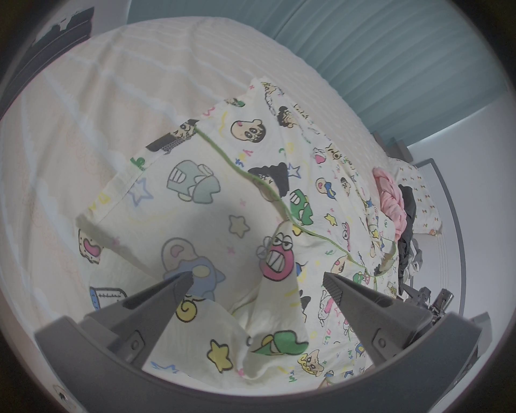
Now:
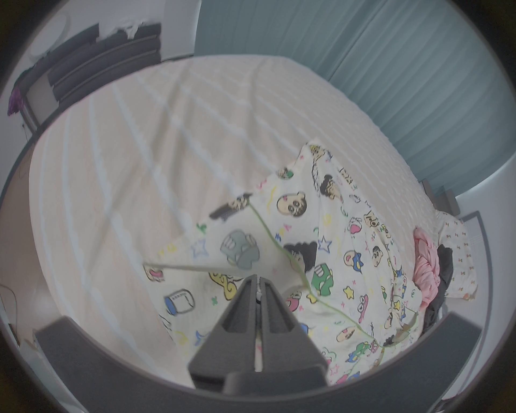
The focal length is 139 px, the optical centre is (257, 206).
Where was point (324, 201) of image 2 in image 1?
[283, 129]
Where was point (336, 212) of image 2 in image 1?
[298, 139]
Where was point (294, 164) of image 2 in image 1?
[244, 95]
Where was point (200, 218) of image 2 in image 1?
[136, 153]
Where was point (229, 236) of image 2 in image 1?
[176, 168]
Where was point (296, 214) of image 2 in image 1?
[255, 140]
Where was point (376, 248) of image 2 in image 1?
[343, 179]
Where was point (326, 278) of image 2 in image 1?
[303, 205]
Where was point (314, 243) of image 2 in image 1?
[283, 164]
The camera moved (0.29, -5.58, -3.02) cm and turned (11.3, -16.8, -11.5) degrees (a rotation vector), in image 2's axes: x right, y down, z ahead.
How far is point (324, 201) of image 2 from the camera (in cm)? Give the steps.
In image 1: (283, 129)
Lens distortion: too large to triangulate
Estimated depth ≈ 22.5 cm
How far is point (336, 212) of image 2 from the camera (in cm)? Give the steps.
In image 1: (298, 139)
Lens distortion: too large to triangulate
Estimated depth ≈ 22.1 cm
